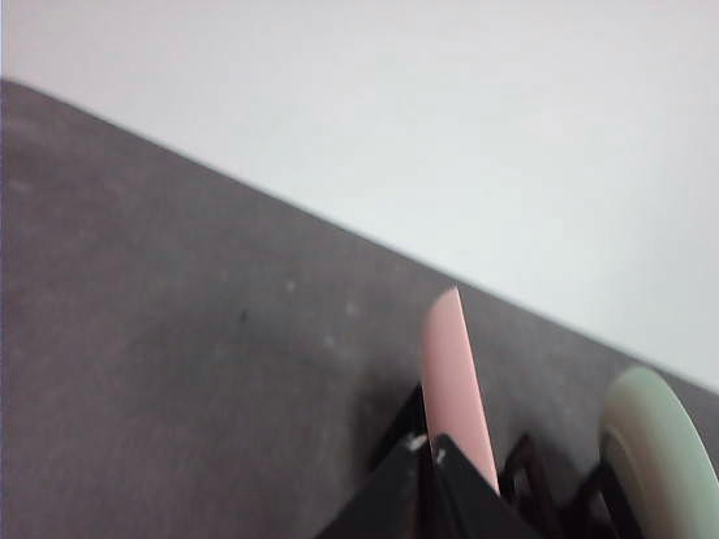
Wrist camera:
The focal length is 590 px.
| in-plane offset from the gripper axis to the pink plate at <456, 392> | 1 cm to the right, 6 cm down |
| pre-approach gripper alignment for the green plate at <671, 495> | 13 cm to the right, 13 cm down |
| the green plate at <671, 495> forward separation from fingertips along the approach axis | 16 cm |
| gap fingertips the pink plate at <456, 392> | 15 cm |
